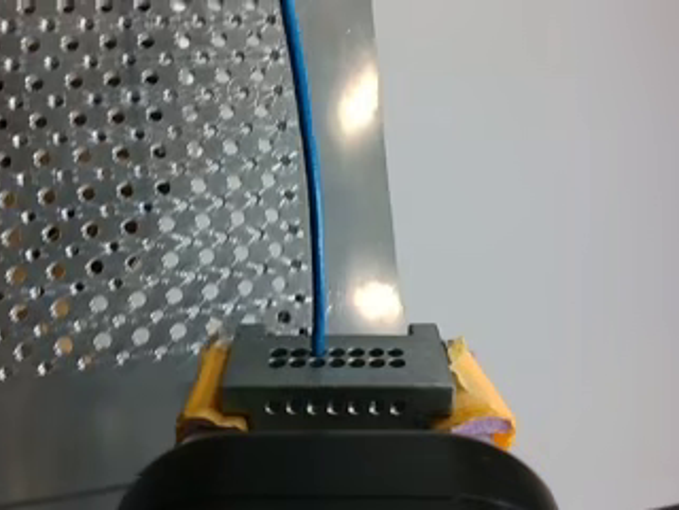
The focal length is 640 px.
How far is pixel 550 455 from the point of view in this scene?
42.5 centimetres

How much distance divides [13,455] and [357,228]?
0.22 m

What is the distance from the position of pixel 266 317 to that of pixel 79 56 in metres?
0.17

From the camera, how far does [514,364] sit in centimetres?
42.1

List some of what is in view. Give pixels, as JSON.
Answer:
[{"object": "cable", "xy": [315, 194]}]

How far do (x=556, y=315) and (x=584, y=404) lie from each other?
6.4cm

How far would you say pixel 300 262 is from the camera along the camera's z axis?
0.37m

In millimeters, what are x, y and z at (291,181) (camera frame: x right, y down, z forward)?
(-28, -42, 370)

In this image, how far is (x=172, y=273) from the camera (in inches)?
13.91

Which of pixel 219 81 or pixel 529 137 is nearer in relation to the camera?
pixel 219 81

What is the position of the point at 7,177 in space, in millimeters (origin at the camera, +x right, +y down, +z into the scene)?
(-175, -41, 336)

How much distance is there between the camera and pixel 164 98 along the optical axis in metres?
0.36

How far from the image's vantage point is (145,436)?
346 millimetres

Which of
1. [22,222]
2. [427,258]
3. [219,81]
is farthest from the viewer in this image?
[427,258]

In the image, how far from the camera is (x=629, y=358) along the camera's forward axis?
17.53 inches

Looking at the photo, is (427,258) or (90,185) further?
(427,258)

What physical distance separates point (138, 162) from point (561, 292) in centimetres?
28.1

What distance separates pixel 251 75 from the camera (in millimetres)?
369
